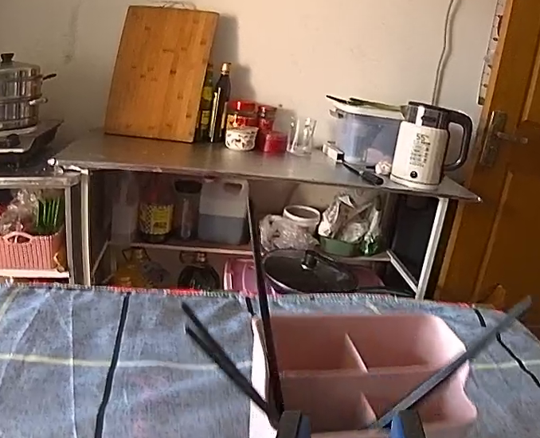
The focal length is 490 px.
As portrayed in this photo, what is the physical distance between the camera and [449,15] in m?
1.624

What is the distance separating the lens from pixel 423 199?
157.4 centimetres

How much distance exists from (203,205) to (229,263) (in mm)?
214

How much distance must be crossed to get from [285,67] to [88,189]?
78.4 cm

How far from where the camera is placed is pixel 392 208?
174.3cm

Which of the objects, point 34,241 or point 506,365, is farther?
point 34,241

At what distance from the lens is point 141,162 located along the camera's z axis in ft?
4.156

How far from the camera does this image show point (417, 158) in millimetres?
1315

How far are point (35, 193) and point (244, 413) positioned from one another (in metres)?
1.094

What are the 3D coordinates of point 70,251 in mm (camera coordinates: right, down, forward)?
(-548, 70, 1261)

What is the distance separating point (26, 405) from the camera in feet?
1.303

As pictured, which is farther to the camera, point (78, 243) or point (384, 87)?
point (384, 87)

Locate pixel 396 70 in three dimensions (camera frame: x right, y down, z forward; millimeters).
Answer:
(433, -547, 1675)

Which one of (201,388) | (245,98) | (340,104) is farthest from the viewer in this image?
(245,98)

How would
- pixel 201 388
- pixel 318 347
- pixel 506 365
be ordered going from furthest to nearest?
pixel 506 365
pixel 201 388
pixel 318 347

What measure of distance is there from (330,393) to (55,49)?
1.604 m

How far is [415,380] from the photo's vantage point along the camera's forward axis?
12.73 inches

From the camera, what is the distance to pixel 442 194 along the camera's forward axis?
51.66 inches

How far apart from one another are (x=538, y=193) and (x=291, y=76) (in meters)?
0.934

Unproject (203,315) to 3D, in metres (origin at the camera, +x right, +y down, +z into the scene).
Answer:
(-0.082, 0.115, 0.586)

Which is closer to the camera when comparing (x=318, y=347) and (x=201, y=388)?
(x=318, y=347)

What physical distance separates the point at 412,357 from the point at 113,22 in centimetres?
153.9

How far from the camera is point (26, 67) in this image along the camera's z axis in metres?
1.265
